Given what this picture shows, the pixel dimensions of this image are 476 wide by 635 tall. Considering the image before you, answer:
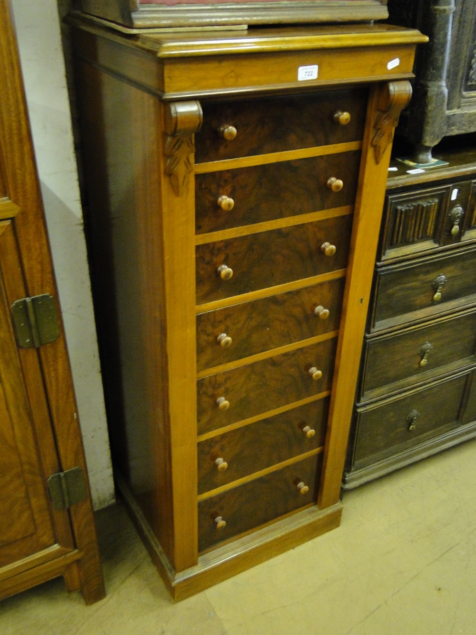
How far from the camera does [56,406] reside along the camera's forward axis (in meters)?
1.29

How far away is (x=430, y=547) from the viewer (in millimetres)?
1796

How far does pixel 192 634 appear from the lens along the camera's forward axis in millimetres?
1530

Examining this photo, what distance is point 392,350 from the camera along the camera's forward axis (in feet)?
5.65

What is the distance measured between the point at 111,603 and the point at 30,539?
343 mm

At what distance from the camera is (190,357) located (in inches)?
50.7

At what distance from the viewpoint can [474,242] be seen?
5.56ft

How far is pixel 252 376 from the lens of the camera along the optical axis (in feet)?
4.67

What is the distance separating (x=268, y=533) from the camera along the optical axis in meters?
1.71

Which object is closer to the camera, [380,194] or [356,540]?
[380,194]

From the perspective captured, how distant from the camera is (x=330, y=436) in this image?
1656 millimetres

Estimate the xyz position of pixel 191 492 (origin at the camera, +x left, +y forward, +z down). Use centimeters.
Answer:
(12, 146, 43)

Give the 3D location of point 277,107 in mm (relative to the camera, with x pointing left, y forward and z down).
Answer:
(-77, 1158, -407)

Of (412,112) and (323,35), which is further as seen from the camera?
(412,112)

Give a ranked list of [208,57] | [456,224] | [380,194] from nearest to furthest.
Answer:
[208,57], [380,194], [456,224]

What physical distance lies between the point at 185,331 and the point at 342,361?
1.61 feet

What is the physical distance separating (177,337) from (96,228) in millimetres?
483

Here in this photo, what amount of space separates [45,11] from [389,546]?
167 centimetres

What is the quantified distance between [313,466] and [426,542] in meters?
0.45

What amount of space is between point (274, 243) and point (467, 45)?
75cm

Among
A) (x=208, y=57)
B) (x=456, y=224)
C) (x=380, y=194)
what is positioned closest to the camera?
(x=208, y=57)

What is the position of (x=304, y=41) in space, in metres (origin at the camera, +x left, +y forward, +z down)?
(-0.12, 1.08, -0.50)
